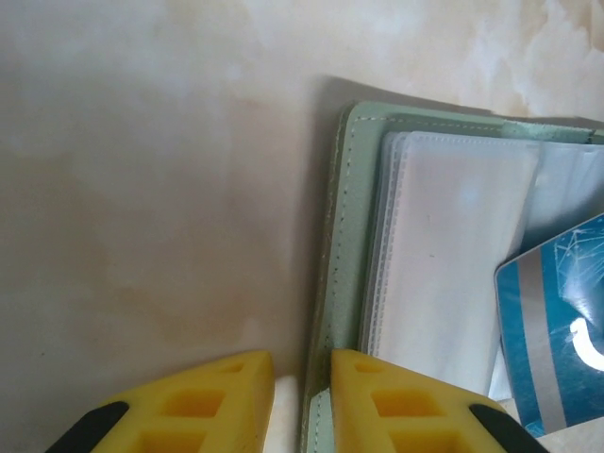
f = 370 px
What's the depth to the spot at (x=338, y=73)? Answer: about 8.0 centimeters
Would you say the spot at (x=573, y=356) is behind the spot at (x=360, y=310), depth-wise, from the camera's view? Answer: yes
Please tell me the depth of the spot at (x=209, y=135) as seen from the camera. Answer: about 7.1 centimeters
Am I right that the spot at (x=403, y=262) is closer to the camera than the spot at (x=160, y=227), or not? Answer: no
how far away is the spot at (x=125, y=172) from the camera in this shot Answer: about 6.6 centimeters
